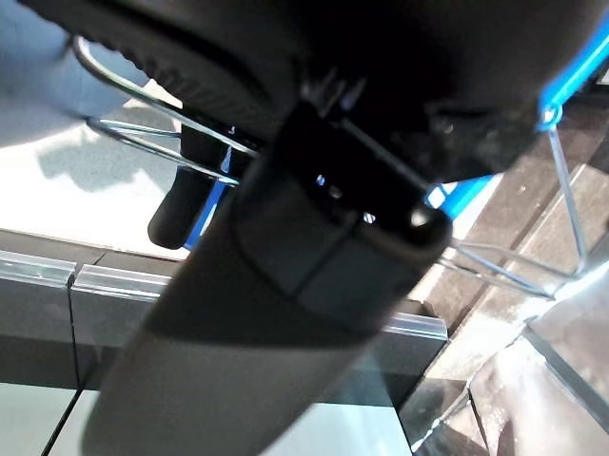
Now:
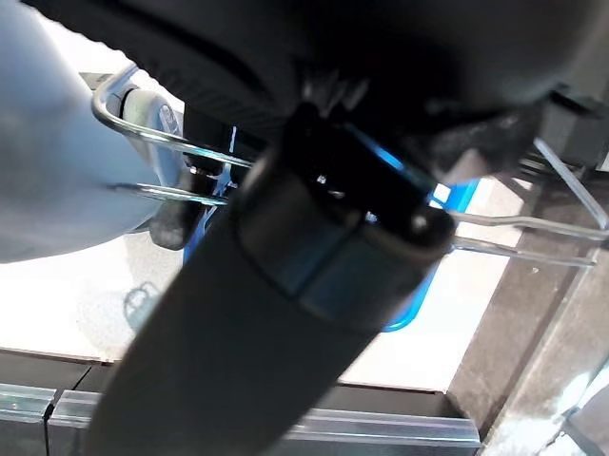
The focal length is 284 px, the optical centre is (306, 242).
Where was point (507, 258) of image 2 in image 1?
[499, 179]
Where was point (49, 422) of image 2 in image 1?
[72, 288]
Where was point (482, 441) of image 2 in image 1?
[450, 336]
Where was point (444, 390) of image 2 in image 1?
[422, 300]
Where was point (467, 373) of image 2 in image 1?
[444, 285]
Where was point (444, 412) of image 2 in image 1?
[419, 314]
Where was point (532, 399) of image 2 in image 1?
[498, 303]
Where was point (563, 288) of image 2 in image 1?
[545, 203]
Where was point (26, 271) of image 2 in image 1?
[39, 153]
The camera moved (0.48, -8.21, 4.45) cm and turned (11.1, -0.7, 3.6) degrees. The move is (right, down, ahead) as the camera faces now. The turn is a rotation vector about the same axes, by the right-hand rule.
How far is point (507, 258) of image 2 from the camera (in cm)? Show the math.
Match in image 1: (499, 179)
Lens distortion: small
Without the rotation = (499, 179) rotated by (-11.1, 0.7, -3.6) degrees = (496, 223)
Disparity in y = 223 − 258 = -35 px
Pixels from centre = 223 − 242 = -19 px
Depth = (focal length × move down − pixels from centre × move ahead) ÷ disparity = (284 × (-8.21) − (-19) × 4.45) ÷ (-35) = (-2331.64 − (-84.55)) ÷ (-35) = -2247.09 ÷ (-35) = 64.2 cm
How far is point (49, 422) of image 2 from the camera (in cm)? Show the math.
Match in image 1: (72, 288)
Lens distortion: too large to triangulate
Depth by eye ≈ 44.4 cm
